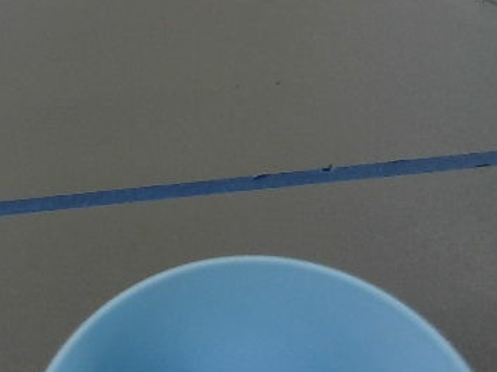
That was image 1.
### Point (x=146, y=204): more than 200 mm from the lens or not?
Yep.

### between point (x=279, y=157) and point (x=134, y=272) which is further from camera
Point (x=279, y=157).

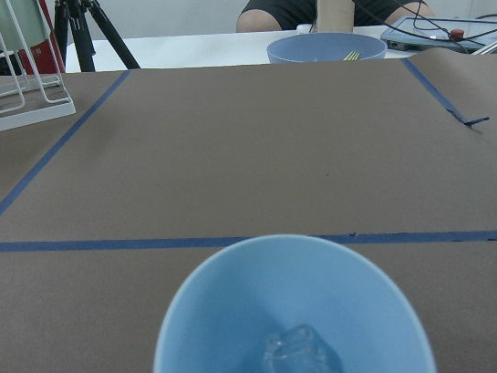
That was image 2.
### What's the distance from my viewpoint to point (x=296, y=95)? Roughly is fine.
506 mm.

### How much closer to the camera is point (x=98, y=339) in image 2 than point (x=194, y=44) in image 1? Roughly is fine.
170 mm.

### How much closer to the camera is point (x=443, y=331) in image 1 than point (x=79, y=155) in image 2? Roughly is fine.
181 mm.

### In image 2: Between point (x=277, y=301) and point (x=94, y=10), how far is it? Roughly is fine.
720 mm.

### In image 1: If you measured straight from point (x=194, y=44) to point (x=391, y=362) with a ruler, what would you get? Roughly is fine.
285 mm.

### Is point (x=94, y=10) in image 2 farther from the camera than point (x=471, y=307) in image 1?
Yep.

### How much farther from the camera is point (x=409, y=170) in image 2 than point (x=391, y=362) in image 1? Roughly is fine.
200 mm.

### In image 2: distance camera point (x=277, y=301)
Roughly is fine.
198 mm.

